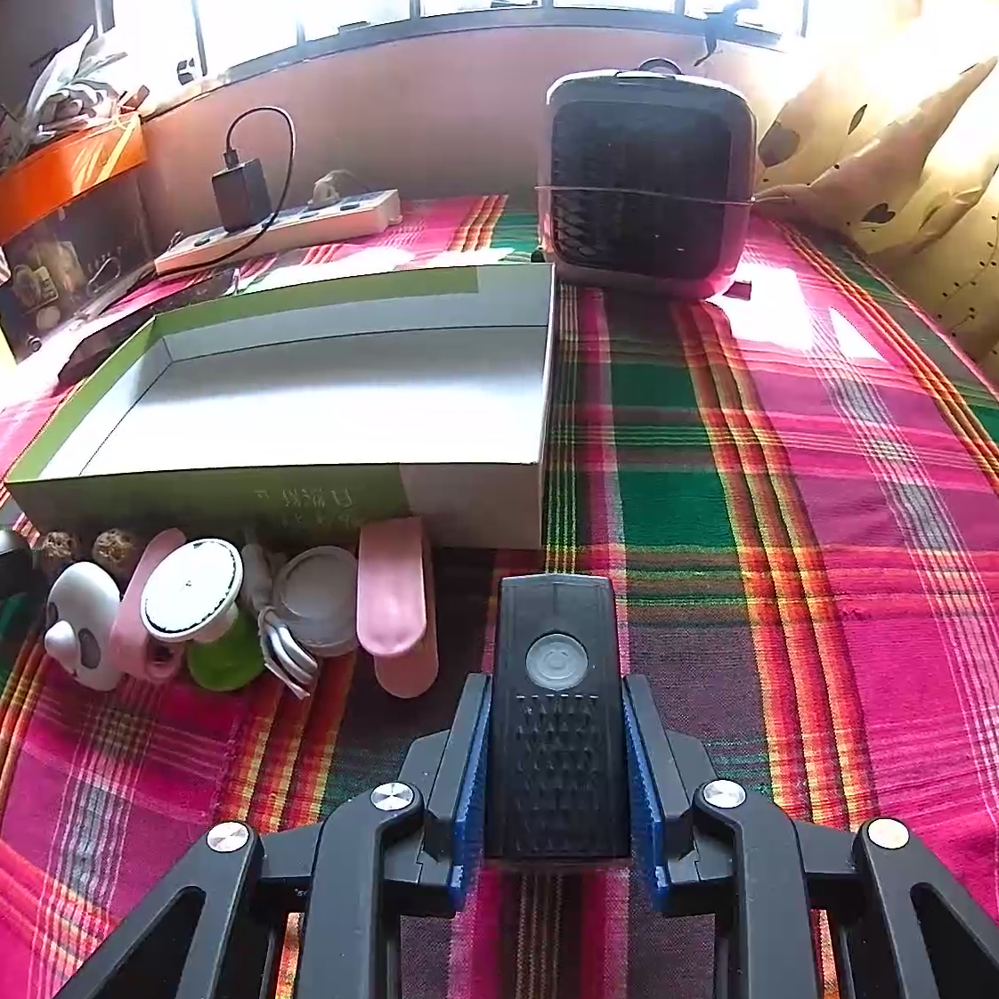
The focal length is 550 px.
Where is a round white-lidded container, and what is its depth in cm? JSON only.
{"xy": [191, 589], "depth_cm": 12.3}
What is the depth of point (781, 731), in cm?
13.1
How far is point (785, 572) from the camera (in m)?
0.164
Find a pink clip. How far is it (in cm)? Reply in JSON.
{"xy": [394, 607], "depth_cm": 13.1}
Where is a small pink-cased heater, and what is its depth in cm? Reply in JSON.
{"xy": [648, 184], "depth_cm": 23.4}
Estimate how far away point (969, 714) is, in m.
0.127
